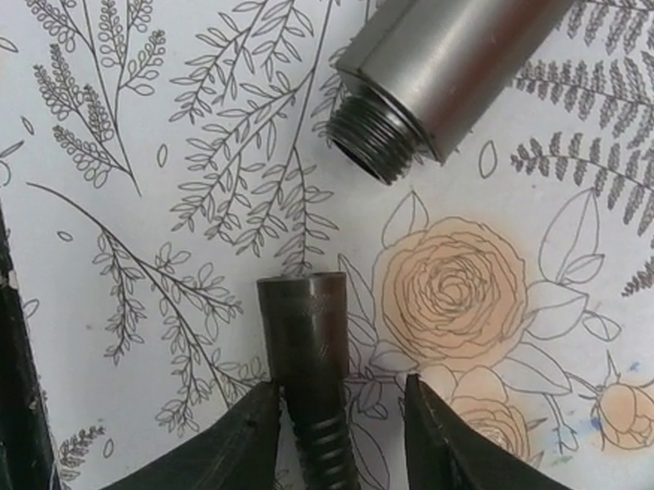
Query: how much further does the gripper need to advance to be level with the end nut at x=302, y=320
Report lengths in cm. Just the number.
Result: 0.8
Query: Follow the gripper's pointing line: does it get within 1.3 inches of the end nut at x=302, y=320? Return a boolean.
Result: true
